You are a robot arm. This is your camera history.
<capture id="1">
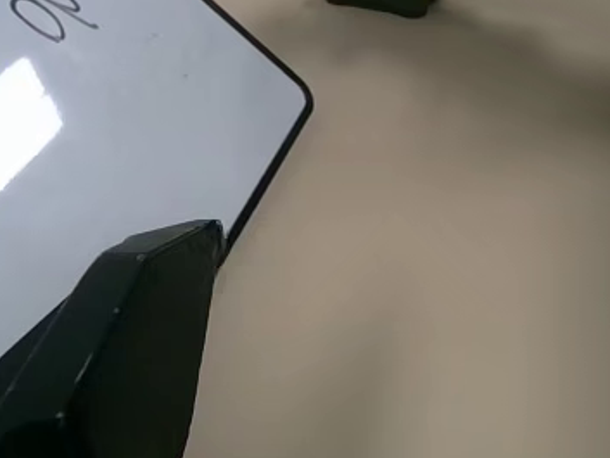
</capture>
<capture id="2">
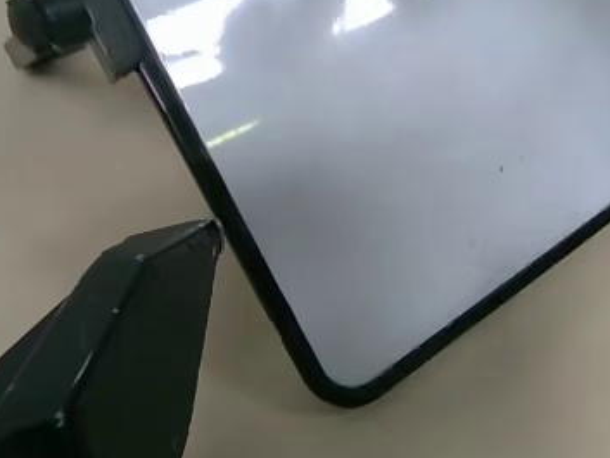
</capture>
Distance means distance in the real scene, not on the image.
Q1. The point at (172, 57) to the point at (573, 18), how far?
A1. ~4 inches

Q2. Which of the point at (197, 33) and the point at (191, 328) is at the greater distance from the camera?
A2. the point at (197, 33)

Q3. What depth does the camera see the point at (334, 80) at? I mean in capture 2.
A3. ~6 inches

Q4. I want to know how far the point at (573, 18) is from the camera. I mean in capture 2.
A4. ~7 inches

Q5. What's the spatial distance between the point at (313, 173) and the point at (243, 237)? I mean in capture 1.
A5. ~2 inches

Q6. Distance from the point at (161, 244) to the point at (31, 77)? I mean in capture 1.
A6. ~8 inches

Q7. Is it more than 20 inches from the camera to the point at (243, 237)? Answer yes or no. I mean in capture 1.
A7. no

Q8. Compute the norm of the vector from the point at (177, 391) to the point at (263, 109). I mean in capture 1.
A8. ~10 inches

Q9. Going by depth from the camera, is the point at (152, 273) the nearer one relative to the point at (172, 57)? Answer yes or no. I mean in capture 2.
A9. yes

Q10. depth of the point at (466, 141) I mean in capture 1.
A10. ~13 inches

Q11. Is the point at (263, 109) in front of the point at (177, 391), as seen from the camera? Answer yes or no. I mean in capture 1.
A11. no

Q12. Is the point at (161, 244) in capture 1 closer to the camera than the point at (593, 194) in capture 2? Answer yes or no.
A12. yes

